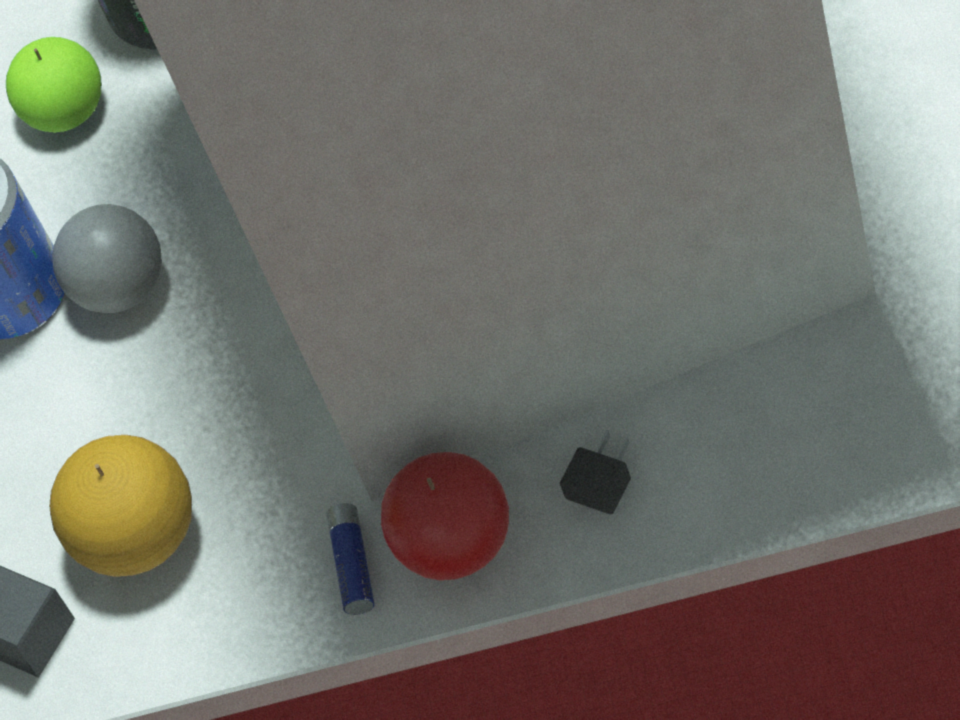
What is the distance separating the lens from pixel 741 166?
1844mm

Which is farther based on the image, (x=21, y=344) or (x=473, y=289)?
(x=21, y=344)

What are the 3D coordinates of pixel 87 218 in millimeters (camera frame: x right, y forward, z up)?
(-238, 2053, 86)

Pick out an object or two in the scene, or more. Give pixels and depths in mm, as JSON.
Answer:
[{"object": "plug", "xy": [596, 477], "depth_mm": 1945}, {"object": "ball", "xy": [107, 258], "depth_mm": 2042}]

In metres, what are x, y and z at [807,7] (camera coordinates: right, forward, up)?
(0.169, 1.750, 0.182)

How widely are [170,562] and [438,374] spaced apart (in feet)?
0.701

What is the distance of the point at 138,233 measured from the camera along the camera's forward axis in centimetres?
205.4

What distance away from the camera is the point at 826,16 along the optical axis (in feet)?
6.898

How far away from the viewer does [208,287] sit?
2.091 metres

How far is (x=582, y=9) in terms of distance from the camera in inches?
66.48

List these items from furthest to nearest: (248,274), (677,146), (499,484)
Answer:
(248,274) → (499,484) → (677,146)

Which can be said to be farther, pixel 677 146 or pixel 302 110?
pixel 677 146

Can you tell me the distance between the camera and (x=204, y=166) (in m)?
2.138

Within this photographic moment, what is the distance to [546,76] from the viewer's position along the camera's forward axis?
1.722 meters

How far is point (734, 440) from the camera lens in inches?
77.32

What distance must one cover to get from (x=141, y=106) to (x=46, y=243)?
0.143 metres

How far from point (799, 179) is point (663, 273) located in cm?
9.4

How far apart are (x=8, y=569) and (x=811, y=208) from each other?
508 mm
